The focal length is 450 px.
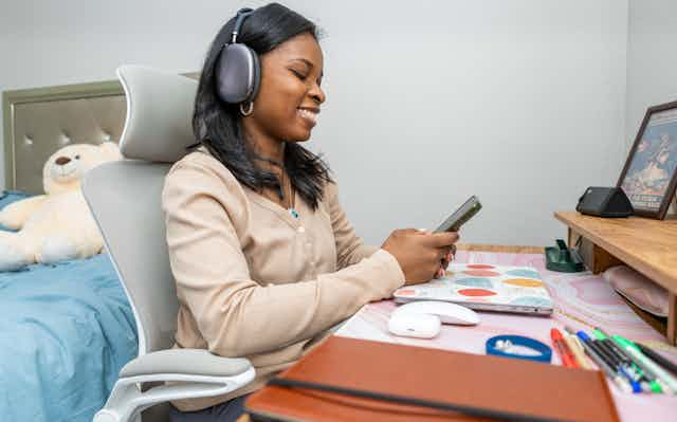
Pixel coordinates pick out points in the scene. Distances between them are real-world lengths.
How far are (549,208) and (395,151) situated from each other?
20.7 inches

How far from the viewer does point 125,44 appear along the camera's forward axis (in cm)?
191

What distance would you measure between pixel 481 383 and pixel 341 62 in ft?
4.53

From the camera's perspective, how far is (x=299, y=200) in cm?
95

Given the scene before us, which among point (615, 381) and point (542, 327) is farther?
point (542, 327)

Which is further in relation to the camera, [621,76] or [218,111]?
[621,76]

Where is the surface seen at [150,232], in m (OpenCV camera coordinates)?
(-0.34, 0.04, 0.81)

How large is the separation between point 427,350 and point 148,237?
565mm

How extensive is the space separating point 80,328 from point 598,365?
3.38 feet

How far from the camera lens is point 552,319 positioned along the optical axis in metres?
0.62

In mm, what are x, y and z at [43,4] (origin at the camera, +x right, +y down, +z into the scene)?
(-1318, -923, 2023)

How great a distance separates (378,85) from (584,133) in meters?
0.67

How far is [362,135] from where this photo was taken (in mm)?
1593

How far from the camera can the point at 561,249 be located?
3.18 ft

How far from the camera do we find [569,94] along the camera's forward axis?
1.36 meters

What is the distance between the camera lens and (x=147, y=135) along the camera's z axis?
2.72ft

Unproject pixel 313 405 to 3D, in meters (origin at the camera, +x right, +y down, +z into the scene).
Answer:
(-0.02, 0.15, 0.34)

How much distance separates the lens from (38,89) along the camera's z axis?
2.04 metres

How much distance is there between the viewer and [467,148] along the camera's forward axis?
4.84 ft

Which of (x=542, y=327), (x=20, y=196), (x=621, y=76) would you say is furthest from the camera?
(x=20, y=196)

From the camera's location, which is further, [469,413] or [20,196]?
[20,196]

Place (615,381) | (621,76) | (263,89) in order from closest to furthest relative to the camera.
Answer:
(615,381)
(263,89)
(621,76)

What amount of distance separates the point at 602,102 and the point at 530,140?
222 mm
